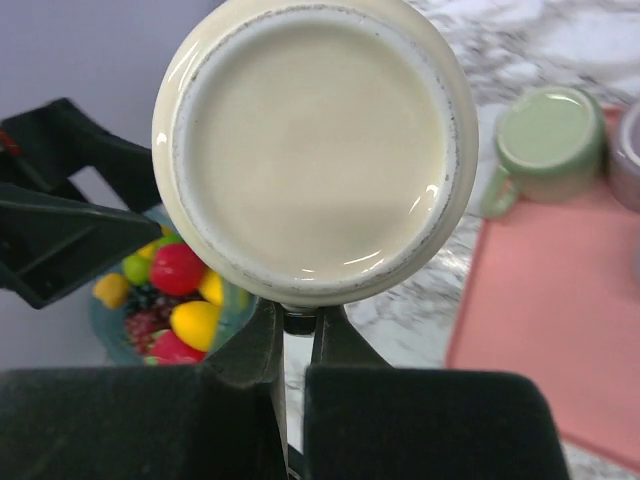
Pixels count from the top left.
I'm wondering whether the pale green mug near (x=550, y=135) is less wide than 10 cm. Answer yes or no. yes
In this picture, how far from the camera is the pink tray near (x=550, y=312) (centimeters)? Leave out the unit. 37.1
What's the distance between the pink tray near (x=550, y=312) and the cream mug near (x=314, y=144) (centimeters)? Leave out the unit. 36.0
